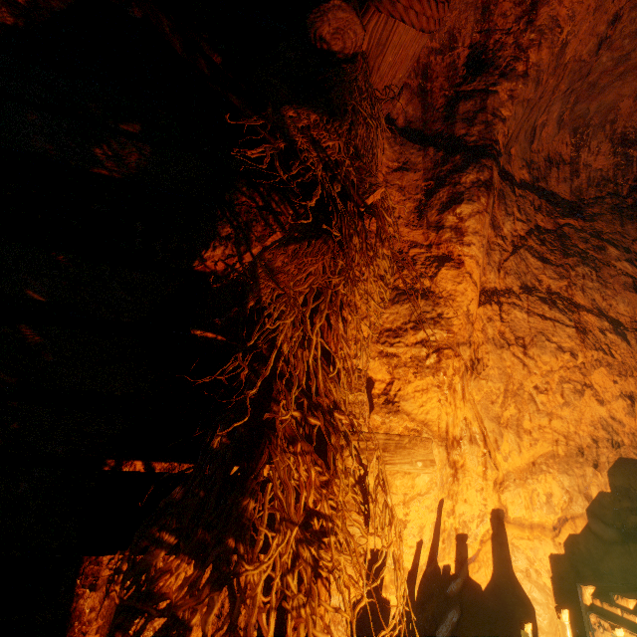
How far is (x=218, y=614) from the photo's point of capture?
1.55 metres

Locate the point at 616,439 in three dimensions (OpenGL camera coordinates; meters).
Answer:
(2.19, -0.89, -2.34)

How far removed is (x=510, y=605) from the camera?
1.91 meters

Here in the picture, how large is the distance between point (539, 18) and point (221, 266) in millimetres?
2444

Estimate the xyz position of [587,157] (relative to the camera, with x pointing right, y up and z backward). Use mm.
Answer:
(2508, 1497, -2967)

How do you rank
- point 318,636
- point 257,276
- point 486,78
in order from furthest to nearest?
point 486,78, point 257,276, point 318,636

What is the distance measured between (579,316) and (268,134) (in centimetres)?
261

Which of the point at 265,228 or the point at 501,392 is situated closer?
the point at 265,228

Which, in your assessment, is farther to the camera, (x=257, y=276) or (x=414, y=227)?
(x=414, y=227)

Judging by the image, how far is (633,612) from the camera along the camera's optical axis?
5.09 ft

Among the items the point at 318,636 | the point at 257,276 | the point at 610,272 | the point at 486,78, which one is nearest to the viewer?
the point at 318,636

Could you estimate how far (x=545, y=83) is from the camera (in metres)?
2.25

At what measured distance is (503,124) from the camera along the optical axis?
83.1 inches

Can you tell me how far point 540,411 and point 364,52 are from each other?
2555mm

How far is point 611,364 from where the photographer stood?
8.09 ft

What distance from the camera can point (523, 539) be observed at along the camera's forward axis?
2.04 meters

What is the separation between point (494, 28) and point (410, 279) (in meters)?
1.70

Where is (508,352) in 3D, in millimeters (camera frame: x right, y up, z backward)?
(1370, -248, -2301)

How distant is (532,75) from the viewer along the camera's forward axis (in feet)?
6.75

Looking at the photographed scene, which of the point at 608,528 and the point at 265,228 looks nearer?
the point at 265,228

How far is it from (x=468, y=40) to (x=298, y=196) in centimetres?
160

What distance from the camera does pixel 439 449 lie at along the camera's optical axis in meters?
1.85

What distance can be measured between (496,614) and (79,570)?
226cm
